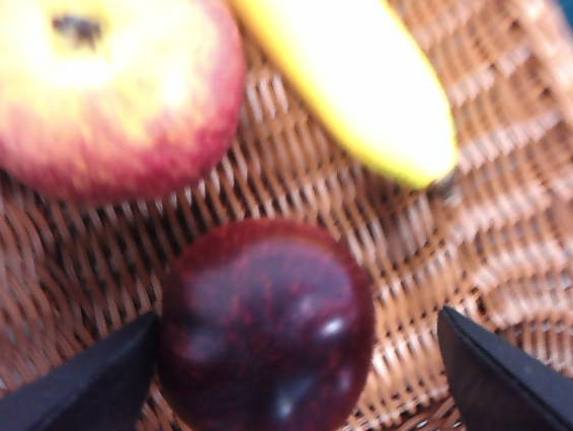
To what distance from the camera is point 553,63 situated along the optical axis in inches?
4.92

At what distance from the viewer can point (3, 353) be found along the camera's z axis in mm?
126

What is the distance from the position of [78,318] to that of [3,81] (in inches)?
3.26

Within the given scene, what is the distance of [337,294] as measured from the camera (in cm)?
10.6

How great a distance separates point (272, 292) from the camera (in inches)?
4.06

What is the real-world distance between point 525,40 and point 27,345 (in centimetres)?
16.5

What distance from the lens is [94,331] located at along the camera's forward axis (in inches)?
6.15

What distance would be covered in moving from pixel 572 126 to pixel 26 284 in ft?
0.538

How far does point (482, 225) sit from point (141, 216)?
11.9 cm

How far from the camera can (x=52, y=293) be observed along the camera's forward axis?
14.8 cm

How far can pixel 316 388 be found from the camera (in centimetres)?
10.4

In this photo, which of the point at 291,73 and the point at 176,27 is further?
the point at 291,73

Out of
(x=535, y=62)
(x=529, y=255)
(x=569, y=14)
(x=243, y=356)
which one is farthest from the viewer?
(x=569, y=14)

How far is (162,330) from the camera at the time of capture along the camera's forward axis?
0.116 metres

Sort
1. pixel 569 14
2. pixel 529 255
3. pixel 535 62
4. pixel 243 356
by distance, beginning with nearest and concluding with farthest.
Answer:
pixel 243 356
pixel 535 62
pixel 529 255
pixel 569 14

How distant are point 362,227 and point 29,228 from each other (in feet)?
0.368

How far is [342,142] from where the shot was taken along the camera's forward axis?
0.148 metres

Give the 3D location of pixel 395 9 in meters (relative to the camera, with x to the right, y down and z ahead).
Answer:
(0.038, -0.071, 0.158)

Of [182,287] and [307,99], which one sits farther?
[307,99]

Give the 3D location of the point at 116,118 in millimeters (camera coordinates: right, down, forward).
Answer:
(-37, -21, 101)

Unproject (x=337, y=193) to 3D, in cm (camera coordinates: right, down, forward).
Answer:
(1.9, -0.8, 17.0)

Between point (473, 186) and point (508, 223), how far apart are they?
0.017m
